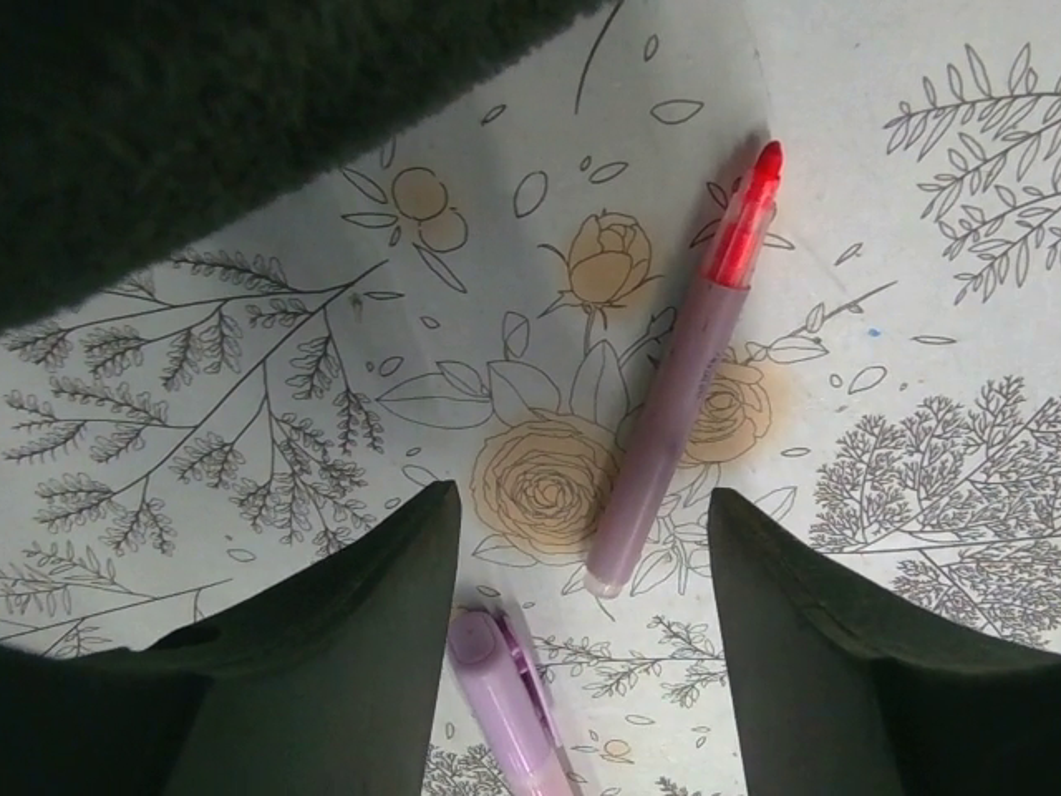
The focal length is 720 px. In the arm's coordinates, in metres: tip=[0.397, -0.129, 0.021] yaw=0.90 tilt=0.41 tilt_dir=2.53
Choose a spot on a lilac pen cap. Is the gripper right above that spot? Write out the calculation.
Lilac pen cap: pixel (509, 705)
Spot straight below the gripper: (590, 460)
Offset right in the image ≈ -0.019 m
Offset up in the image ≈ -0.060 m
Image right, in the arm's axes = (cos(yaw), sin(yaw)) = (cos(0.90), sin(0.90)) = (0.622, 0.783)
Image up, in the arm's axes = (-sin(yaw), cos(yaw)) = (-0.783, 0.622)
Move = offset right * image right + offset up * image up = -0.019 * (0.622, 0.783) + (-0.060) * (-0.783, 0.622) = (0.035, -0.052) m
Target = tip + move = (0.397, -0.129) + (0.035, -0.052) = (0.432, -0.181) m
Distance to move = sqrt(0.035^2 + (-0.052)^2) = 0.063 m
Lined up (within 0.02 m)? 0.063 >= 0.02, so no
